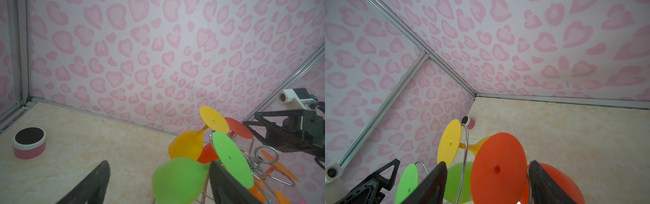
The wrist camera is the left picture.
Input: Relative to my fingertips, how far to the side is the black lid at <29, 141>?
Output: left: 33.6 centimetres
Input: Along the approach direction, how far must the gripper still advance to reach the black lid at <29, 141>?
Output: 16.7 centimetres
